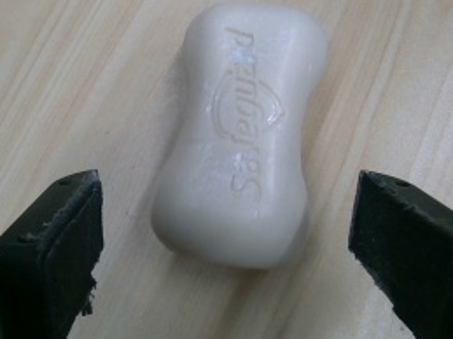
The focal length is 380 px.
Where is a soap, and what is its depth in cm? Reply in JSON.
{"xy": [242, 137], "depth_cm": 11.7}
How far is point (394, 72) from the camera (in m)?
0.15
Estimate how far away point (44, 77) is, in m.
0.17
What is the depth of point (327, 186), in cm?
14.2
